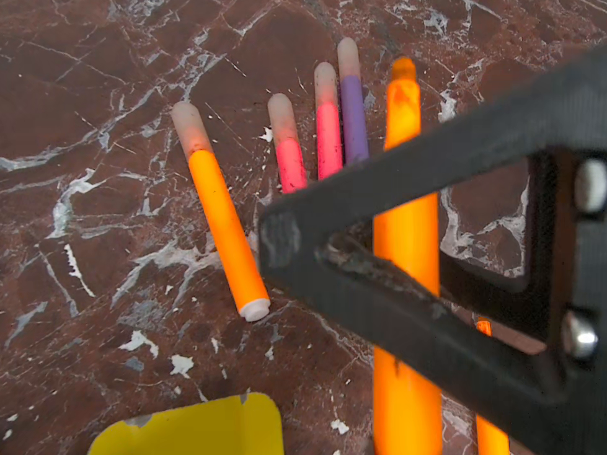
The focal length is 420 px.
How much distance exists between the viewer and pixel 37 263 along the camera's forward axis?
0.813 feet

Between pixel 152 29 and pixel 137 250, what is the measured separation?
0.162 metres

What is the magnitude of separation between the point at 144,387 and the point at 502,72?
0.329 m

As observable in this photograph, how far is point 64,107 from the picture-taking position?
0.296 metres

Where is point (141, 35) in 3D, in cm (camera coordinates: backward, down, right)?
(-32.8, -12.2, -10.4)

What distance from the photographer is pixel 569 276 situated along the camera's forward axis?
0.184 feet

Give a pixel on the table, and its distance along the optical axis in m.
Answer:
[12,38], 0.321 m

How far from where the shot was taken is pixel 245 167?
27.8 centimetres

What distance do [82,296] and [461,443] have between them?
0.662 feet

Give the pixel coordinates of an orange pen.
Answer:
(407,242)

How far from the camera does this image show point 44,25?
12.89 inches

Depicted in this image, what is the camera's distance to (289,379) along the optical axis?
0.217 meters

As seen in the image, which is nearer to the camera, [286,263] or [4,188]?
[286,263]

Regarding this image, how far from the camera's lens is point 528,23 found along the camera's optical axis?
367 millimetres

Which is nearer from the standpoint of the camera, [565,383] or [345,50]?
[565,383]

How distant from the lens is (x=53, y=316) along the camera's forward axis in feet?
0.771

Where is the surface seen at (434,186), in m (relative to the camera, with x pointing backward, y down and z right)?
(-0.068, -0.007, 0.022)

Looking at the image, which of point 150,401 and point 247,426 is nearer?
point 247,426

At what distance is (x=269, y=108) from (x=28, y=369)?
0.587ft
